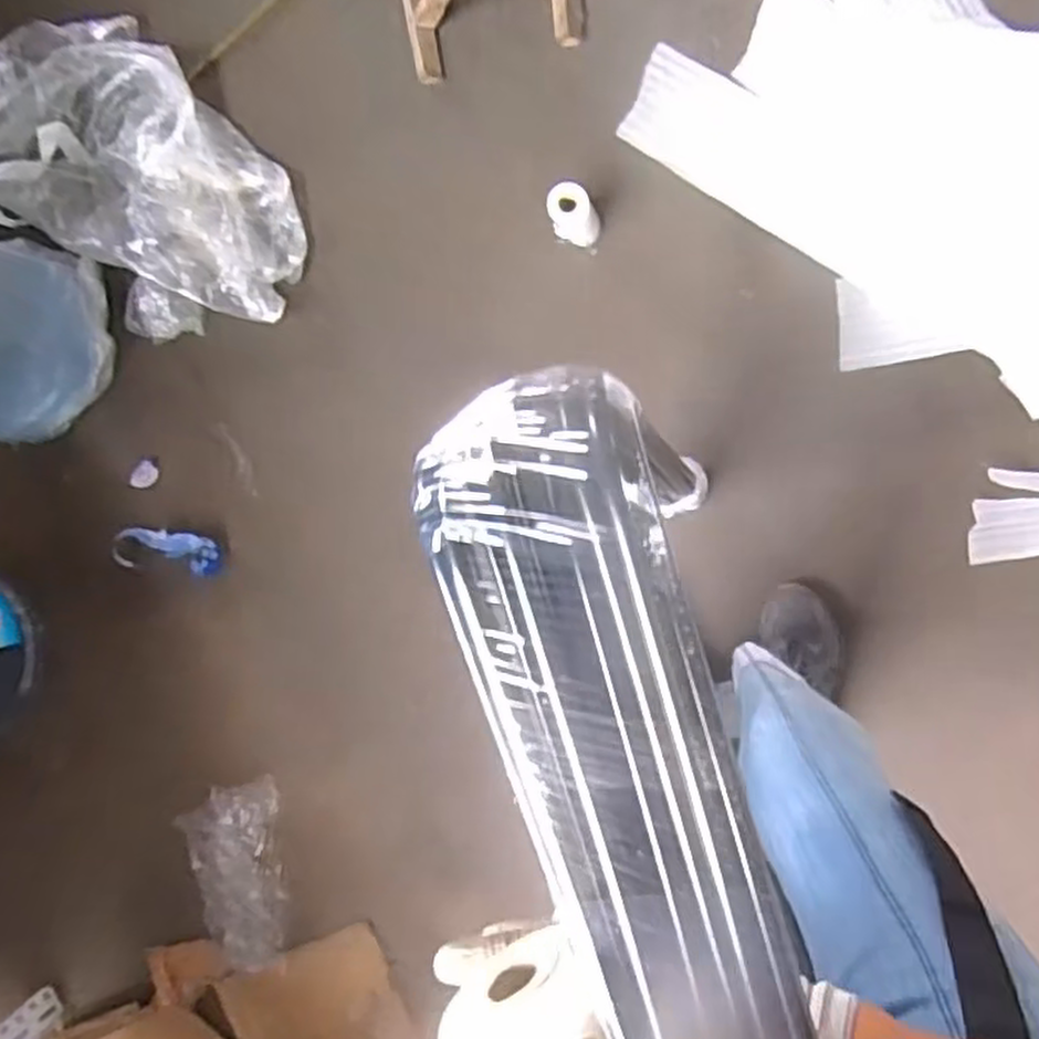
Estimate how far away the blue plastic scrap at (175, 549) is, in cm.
120.4
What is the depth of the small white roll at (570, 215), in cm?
108.3
